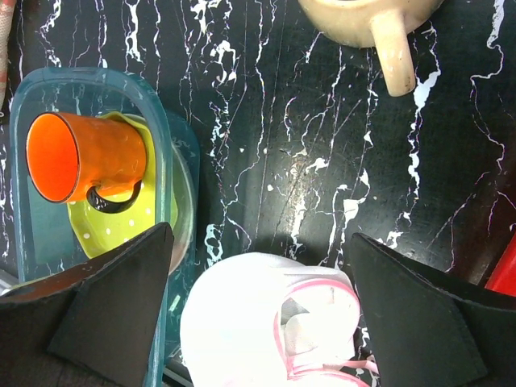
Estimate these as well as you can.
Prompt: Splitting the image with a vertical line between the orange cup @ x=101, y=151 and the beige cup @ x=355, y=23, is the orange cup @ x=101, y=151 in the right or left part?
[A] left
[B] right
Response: A

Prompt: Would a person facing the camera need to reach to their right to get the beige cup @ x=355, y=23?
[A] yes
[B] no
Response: B

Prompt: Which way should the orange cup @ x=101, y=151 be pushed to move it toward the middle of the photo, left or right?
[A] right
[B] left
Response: A

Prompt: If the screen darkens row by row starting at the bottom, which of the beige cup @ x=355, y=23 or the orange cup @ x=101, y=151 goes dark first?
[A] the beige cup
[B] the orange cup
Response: B

